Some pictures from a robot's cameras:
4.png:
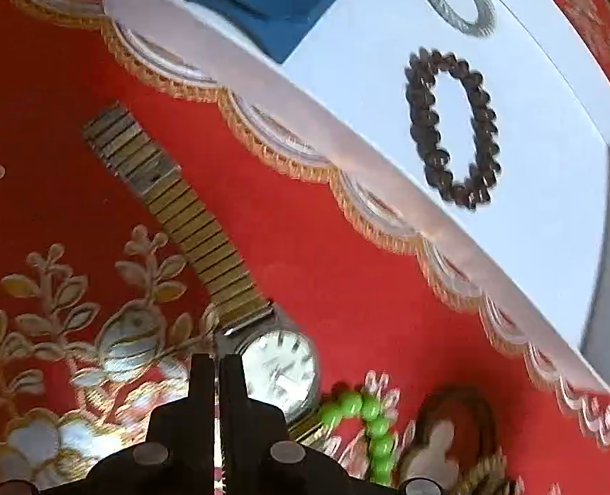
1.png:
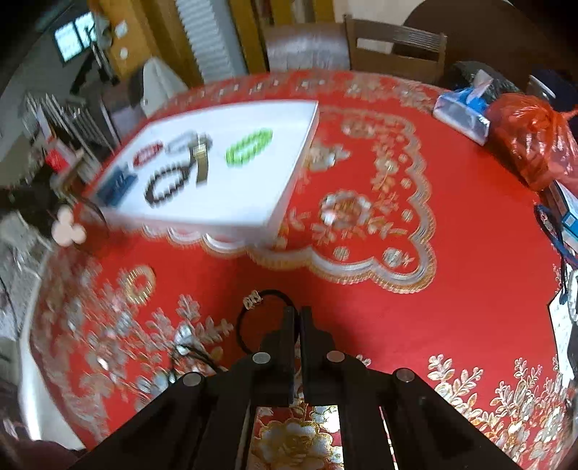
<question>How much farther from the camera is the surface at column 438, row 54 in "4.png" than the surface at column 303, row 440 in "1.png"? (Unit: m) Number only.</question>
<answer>0.083</answer>
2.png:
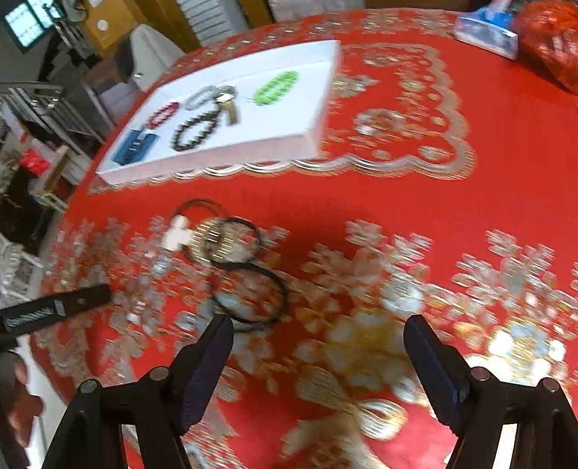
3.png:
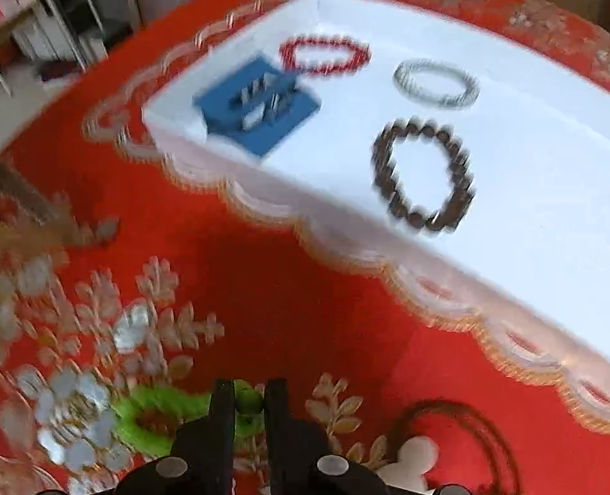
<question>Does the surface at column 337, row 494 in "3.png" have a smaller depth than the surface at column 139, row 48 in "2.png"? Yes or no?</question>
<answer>yes</answer>
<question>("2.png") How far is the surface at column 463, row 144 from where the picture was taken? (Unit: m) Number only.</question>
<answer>0.193</answer>
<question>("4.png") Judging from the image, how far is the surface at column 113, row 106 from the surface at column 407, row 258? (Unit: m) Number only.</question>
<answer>0.129</answer>
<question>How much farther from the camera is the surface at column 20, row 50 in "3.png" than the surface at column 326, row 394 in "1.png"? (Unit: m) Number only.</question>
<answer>2.099</answer>
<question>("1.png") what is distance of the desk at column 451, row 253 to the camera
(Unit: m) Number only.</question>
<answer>0.161</answer>
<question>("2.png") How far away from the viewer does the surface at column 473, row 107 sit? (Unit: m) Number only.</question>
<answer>0.210</answer>
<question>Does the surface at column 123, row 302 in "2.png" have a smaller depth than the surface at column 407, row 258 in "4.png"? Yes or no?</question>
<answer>no</answer>
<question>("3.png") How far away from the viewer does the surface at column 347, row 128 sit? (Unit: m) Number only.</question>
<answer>0.233</answer>
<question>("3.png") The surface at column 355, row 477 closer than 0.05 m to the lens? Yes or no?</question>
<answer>no</answer>
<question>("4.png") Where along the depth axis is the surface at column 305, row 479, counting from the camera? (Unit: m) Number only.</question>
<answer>0.072</answer>
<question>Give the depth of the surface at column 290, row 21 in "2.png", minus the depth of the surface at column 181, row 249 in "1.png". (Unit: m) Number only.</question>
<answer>0.296</answer>
